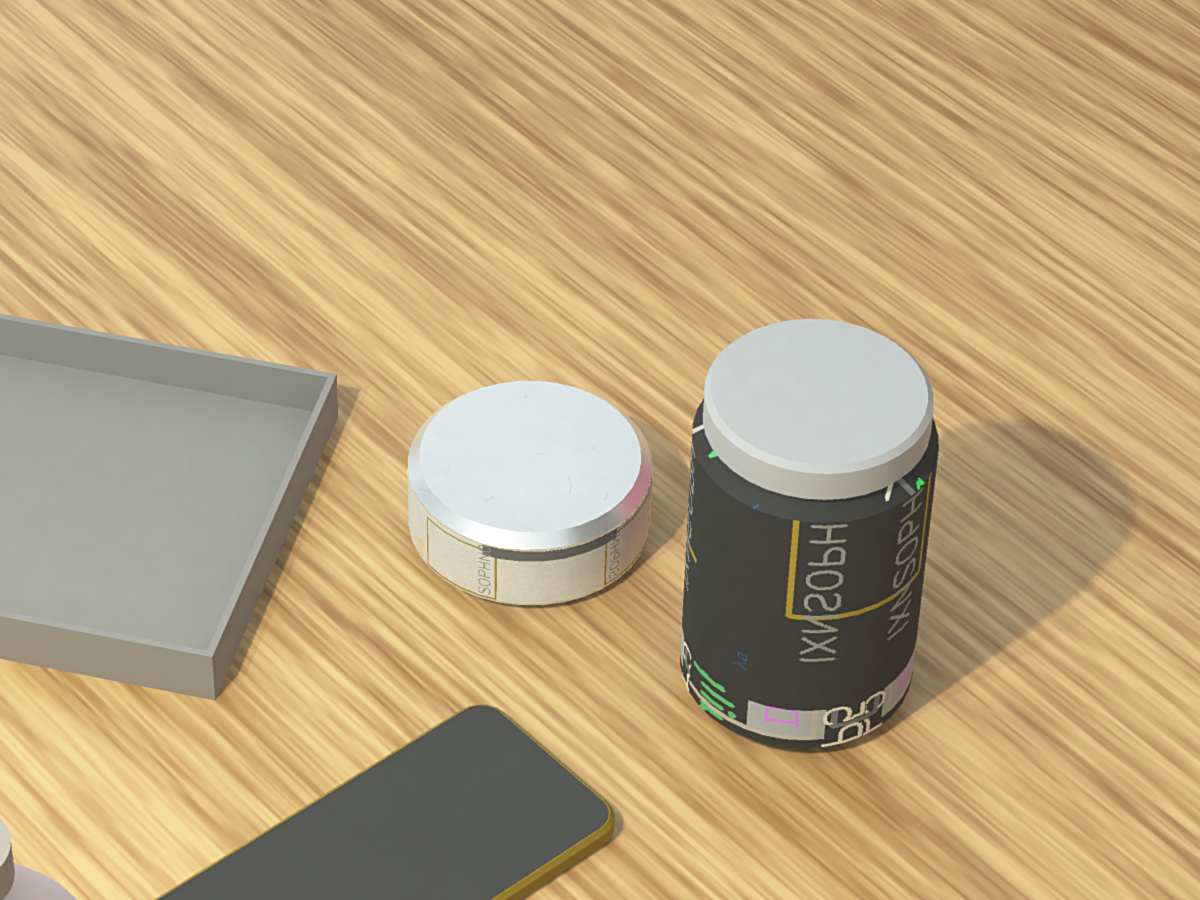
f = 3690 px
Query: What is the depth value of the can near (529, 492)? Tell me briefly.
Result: Estimated at 1.26 meters.
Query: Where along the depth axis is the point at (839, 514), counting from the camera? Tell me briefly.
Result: Somewhere near 1.15 meters.
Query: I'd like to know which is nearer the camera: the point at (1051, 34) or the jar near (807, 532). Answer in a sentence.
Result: The jar near (807, 532) sits closer.
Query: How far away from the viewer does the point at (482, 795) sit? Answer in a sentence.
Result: I'd say 1.20 meters.
